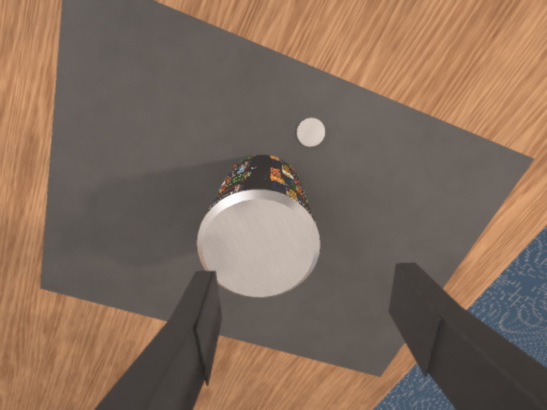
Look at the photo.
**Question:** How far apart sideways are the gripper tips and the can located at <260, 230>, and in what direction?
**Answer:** Left by 1.8 centimeters.

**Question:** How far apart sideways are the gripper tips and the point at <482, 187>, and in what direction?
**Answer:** Right by 19.3 centimeters.

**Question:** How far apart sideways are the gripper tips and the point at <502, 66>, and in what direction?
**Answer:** Right by 18.1 centimeters.

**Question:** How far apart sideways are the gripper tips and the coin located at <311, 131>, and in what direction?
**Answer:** Right by 2.5 centimeters.

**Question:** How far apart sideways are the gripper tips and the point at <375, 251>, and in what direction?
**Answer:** Right by 9.9 centimeters.

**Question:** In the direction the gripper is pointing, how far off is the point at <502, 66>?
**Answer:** Roughly 16.9 centimeters.

